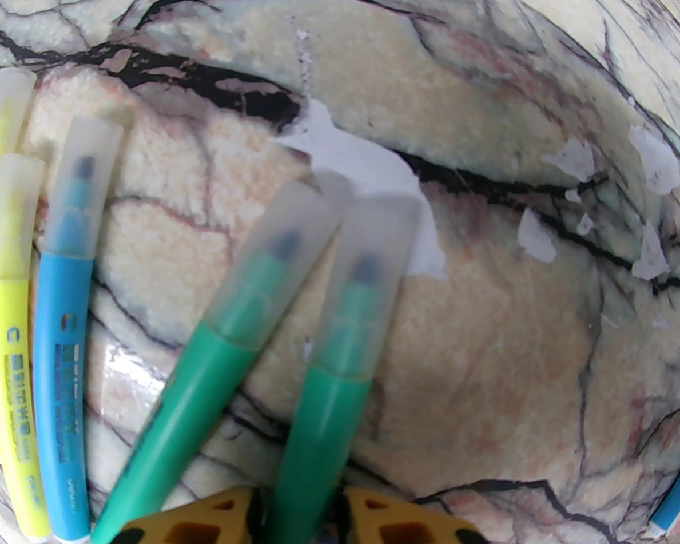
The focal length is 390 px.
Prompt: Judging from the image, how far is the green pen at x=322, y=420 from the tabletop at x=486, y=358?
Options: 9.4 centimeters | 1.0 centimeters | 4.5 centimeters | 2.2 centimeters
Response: 4.5 centimeters

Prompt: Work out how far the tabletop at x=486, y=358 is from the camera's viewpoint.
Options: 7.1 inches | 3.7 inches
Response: 3.7 inches

